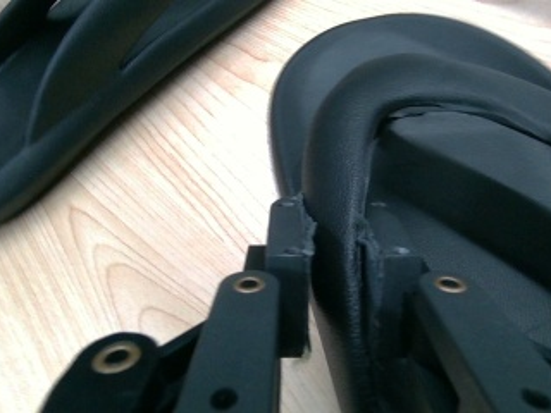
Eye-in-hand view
**Report the depth value at the spot at (274, 172). Measure in millimetres. Roughly is fine. Answer in a sentence.**
Measured from the camera, the spot at (274, 172) is 169 mm away.

**Report the depth value at the spot at (484, 50). Measure in millimetres. Roughly is fine. Answer in a sentence.**
Measured from the camera, the spot at (484, 50) is 157 mm away.

**Report the depth value at the spot at (28, 302). Measure in millimetres. Roughly is fine. Answer in a sentence.**
Measured from the camera, the spot at (28, 302) is 181 mm away.

**Report the depth value at the spot at (235, 143). Measure in millimetres. Roughly is fine. Answer in a sentence.**
Measured from the camera, the spot at (235, 143) is 187 mm away.

**Report the depth value at the spot at (544, 381). Measure in millimetres. Roughly is fine. Answer in a sentence.**
Measured from the camera, the spot at (544, 381) is 47 mm away.

